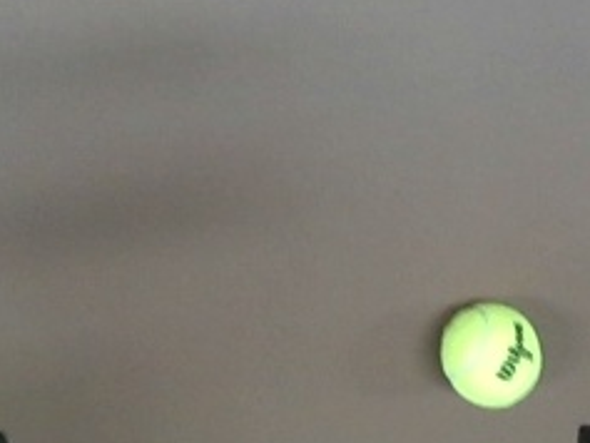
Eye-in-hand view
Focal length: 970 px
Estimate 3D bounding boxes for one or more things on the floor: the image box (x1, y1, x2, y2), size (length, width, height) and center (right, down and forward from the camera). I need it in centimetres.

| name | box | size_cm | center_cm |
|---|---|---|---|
| yellow tennis ball | [441, 301, 543, 408] | [6.3, 6.2, 5.6] | [13.4, 8.5, 67.7] |

